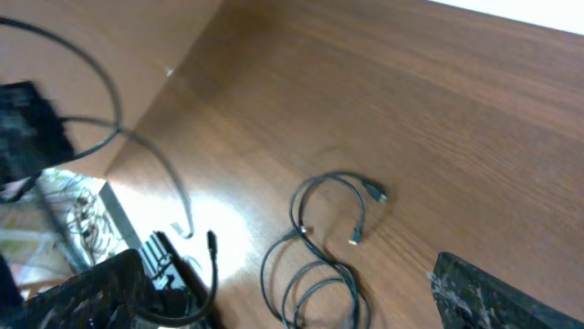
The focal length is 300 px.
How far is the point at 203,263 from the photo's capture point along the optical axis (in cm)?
63.6

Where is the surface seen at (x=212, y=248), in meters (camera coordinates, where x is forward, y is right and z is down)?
(0.636, -0.167, 0.182)

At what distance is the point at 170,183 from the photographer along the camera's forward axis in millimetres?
765

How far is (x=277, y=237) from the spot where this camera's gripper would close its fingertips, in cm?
48.6

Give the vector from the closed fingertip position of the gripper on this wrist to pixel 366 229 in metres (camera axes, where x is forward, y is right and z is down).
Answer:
(0.398, 0.128, 0.076)

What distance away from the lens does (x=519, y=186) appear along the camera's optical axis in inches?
16.12

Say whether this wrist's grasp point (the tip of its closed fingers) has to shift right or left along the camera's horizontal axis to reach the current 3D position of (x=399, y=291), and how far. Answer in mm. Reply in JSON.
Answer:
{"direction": "right", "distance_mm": 164}

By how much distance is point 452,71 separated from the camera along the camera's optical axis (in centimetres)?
50.3

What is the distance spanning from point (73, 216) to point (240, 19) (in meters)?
2.339

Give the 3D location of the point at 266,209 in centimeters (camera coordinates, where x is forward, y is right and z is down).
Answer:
(59.9, -4.6, 9.4)

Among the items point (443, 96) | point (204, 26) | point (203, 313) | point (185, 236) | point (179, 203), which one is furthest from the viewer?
point (204, 26)

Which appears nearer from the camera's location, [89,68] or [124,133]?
[89,68]

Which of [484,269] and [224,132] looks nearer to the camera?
[484,269]

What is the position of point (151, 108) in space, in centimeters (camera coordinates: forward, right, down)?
(91.5, -42.9, -17.0)

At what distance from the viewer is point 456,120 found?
0.476 m

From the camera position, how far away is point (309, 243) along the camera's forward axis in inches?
20.87

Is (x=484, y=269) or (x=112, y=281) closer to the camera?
(x=112, y=281)

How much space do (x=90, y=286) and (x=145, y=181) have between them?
825mm

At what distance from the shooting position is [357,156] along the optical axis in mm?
540

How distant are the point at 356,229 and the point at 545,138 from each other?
0.299 metres

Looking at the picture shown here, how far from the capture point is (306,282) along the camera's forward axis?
0.515 meters

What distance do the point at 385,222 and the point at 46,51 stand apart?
83.3cm

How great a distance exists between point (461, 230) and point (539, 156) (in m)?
0.147

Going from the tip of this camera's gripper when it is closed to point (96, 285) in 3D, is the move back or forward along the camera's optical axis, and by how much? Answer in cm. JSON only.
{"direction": "back", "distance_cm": 2.2}

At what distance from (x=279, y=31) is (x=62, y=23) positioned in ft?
1.656

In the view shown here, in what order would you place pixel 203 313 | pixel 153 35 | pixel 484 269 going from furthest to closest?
pixel 153 35 > pixel 203 313 > pixel 484 269

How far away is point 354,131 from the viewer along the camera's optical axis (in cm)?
55.8
